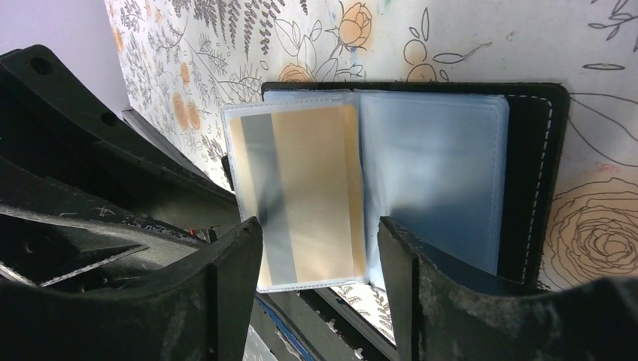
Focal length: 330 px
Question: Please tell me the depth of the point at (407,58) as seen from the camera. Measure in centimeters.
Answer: 12.1cm

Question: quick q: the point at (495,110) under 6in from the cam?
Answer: Yes

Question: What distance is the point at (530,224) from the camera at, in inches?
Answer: 4.1in

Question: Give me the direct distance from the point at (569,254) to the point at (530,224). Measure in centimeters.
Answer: 1.3cm

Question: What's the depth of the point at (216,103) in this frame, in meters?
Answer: 0.265m

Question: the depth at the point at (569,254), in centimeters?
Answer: 9.8cm

